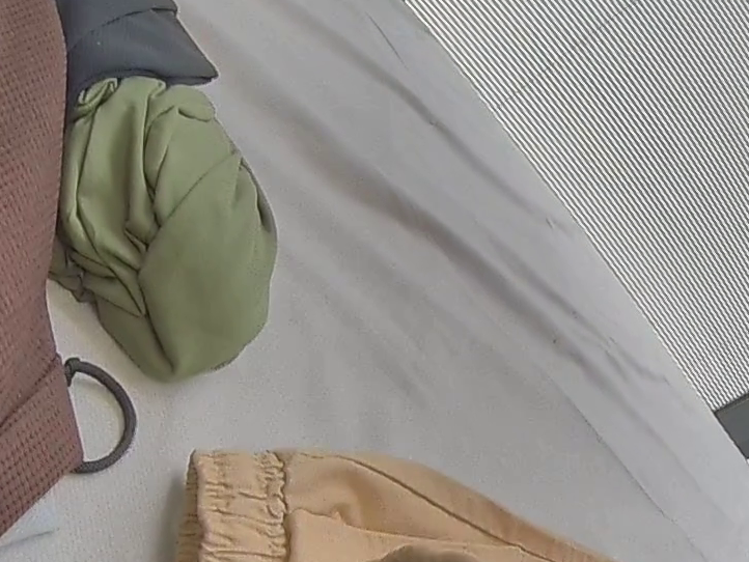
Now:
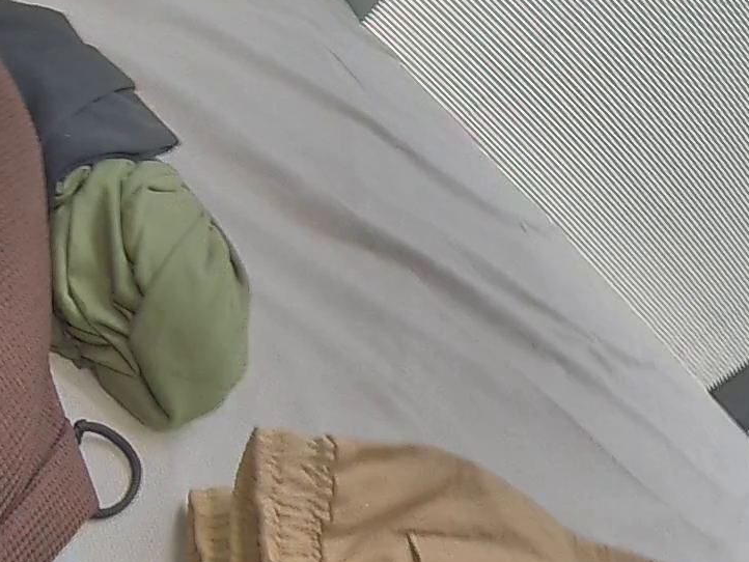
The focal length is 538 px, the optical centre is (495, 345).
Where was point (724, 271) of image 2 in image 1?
[734, 295]
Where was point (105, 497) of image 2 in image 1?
[91, 448]
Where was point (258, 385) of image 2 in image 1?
[274, 346]
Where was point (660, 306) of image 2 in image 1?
[666, 323]
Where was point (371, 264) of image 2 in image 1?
[398, 238]
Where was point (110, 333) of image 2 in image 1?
[118, 264]
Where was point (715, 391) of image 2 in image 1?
[718, 414]
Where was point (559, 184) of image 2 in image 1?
[579, 189]
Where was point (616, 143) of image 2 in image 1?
[641, 155]
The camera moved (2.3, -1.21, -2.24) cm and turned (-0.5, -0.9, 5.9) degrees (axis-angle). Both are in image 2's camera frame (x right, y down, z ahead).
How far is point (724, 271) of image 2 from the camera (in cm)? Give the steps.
In image 1: (734, 295)
Lens distortion: too large to triangulate
Depth ≈ 130.0 cm
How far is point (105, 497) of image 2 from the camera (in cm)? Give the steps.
In image 1: (91, 448)
Lens distortion: too large to triangulate
Depth ≈ 17.4 cm
